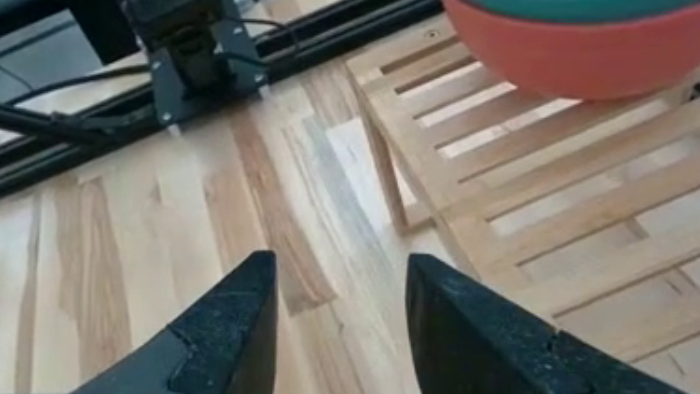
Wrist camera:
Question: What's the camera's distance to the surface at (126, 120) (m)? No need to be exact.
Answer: 0.64 meters

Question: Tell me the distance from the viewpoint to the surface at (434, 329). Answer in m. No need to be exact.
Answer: 0.09 meters

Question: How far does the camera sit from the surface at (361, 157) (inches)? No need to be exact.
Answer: 22 inches

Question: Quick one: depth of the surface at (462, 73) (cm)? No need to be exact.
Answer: 36 centimeters

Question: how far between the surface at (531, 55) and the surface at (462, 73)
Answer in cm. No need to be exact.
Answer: 10 centimeters

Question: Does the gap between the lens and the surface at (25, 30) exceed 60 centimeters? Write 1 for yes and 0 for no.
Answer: 1

